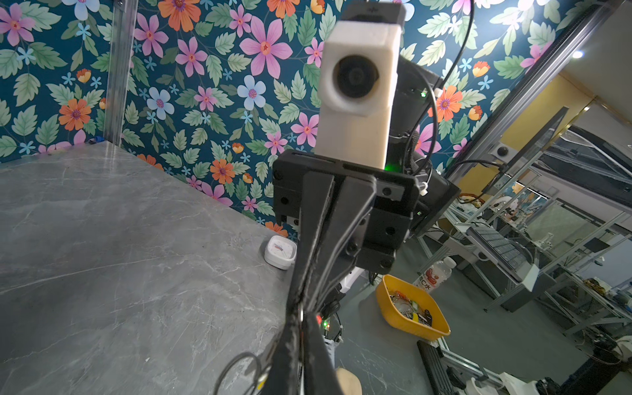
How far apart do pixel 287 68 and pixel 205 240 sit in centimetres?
50.0

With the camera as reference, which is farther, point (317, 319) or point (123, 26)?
point (123, 26)

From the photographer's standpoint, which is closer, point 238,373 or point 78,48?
point 238,373

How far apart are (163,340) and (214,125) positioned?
0.559 m

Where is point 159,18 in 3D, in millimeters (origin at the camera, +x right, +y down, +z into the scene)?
(-392, -465, 604)

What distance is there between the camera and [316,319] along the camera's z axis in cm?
8.6

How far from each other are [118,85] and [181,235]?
19.25 inches

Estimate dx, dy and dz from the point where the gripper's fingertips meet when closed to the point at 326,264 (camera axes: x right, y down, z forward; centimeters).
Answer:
(1.2, -2.1, 1.7)

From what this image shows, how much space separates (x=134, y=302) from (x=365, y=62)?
1.716ft

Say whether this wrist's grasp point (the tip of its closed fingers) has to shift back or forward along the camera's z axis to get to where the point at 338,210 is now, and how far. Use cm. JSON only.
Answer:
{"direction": "forward", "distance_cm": 3.6}

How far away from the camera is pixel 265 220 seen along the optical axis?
0.841 meters

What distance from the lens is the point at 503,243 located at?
26.31 inches

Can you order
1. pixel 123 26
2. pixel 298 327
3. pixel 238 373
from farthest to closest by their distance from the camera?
1. pixel 123 26
2. pixel 238 373
3. pixel 298 327

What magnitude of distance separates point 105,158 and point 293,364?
0.829m

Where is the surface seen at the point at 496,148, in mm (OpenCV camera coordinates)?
(546, -136, 622)

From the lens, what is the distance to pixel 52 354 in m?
0.317

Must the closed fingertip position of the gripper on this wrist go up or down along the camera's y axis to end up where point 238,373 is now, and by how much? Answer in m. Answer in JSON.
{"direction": "down", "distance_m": 0.253}

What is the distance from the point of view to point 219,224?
66.9cm

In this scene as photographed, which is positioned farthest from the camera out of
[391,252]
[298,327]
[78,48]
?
[78,48]

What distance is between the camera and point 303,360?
0.223 feet

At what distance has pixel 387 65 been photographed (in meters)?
0.104

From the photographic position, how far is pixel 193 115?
706mm

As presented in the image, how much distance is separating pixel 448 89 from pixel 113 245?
0.893m

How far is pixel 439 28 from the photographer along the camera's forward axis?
0.544 metres

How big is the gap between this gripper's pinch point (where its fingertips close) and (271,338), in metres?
0.469

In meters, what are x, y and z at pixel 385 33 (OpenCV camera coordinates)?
(0.039, -0.073, 0.103)

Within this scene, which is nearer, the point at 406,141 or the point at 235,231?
the point at 406,141
